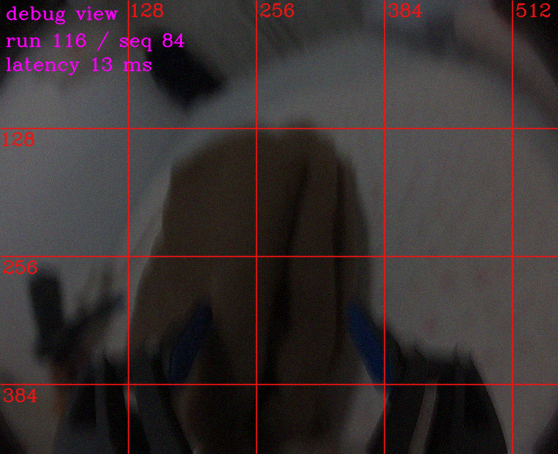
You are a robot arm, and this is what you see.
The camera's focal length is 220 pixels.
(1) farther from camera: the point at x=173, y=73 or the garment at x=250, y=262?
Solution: The point at x=173, y=73
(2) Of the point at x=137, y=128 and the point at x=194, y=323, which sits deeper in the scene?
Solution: The point at x=137, y=128
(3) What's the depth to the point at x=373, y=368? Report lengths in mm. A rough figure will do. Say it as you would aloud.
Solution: Sixty-seven millimetres
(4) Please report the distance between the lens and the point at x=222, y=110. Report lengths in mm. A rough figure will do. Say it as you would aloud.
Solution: Seven hundred eighty-five millimetres
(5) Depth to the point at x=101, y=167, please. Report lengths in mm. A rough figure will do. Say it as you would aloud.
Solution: One thousand one hundred sixteen millimetres
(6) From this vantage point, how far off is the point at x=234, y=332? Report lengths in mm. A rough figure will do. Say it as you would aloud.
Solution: One hundred millimetres
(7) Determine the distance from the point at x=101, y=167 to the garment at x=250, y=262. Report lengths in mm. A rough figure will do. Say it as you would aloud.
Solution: One thousand seven hundred fifty-one millimetres
